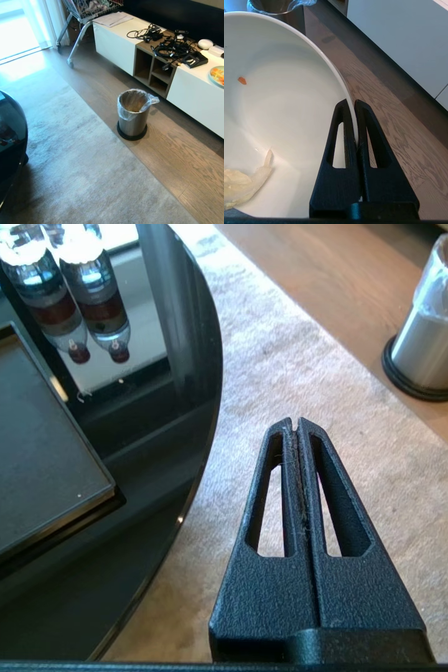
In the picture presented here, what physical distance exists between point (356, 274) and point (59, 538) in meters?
1.154

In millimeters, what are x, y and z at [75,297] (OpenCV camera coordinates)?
(-176, -179, 503)

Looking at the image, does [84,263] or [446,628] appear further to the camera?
[446,628]

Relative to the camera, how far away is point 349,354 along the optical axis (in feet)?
3.336

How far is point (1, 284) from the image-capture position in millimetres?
520

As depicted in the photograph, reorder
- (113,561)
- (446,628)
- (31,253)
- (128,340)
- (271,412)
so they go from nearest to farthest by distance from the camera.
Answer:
(113,561), (128,340), (31,253), (446,628), (271,412)

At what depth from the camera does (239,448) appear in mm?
889

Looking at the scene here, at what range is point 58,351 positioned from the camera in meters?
0.459

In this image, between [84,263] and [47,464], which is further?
[84,263]

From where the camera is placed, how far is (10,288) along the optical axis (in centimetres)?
51.6

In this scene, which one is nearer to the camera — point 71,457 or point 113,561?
point 113,561

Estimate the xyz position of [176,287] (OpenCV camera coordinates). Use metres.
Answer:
(-0.056, -0.194, 0.499)

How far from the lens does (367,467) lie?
85.2 cm

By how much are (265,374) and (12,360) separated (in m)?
0.640

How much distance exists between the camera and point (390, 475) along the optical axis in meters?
0.840

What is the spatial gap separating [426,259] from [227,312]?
664 mm

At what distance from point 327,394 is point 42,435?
70.5 centimetres

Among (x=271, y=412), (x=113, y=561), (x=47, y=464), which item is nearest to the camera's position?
(x=113, y=561)

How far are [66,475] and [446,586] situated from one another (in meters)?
0.696

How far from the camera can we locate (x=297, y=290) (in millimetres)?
1153

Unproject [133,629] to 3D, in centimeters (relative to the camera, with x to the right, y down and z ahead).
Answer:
(-15.5, 31.5, 71.1)

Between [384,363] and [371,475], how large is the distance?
329 mm

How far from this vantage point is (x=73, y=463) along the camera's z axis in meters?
0.380
